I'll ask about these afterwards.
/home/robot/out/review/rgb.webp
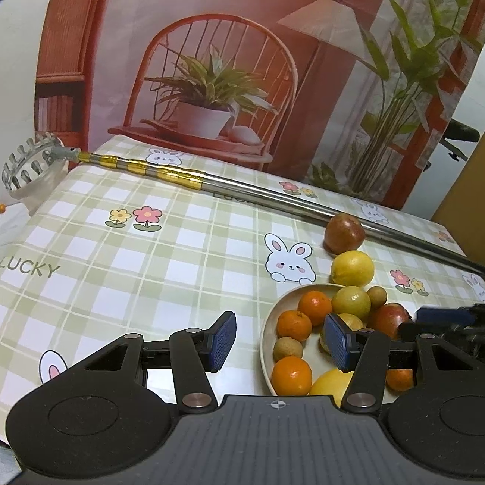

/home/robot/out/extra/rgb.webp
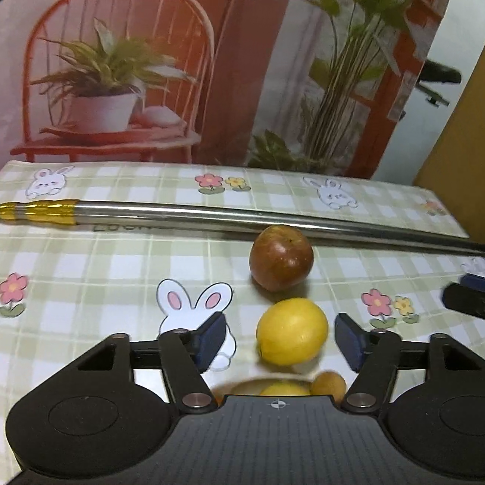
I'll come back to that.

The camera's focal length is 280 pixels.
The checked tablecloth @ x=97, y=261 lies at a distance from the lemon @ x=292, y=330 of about 204 mm.
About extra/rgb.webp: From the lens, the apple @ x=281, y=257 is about 246 mm away.
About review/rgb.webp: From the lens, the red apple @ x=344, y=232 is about 396 mm away.
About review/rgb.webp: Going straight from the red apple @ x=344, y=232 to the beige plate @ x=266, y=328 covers 205 mm.
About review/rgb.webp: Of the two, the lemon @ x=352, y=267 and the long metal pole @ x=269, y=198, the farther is the long metal pole.
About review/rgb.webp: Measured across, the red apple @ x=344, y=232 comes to 59 mm.
